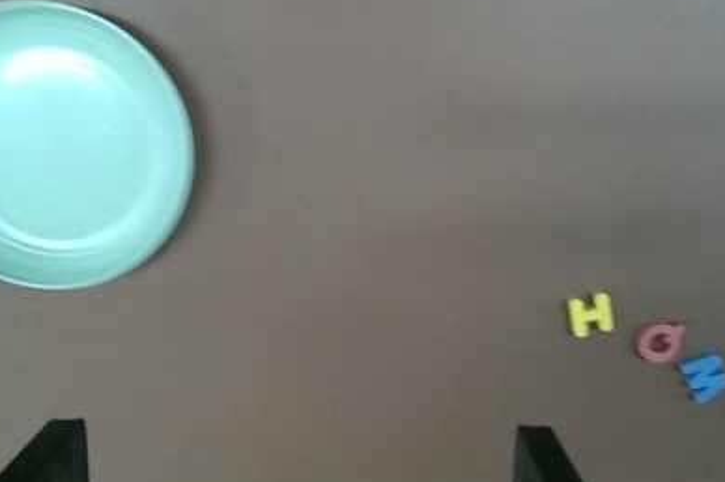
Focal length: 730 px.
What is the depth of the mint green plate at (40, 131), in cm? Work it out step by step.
Actual size ≈ 19.8 cm
Edge pixels: (8, 281), (76, 7)
Size in the image = √((76 - 8)² + (281 - 7)²) = 282 px
Depth = focal length × actual size / size in the image = 730 × 19.8 / 282 = 51.3 cm
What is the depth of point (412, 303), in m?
0.557
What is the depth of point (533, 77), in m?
0.525
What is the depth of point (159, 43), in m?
0.506
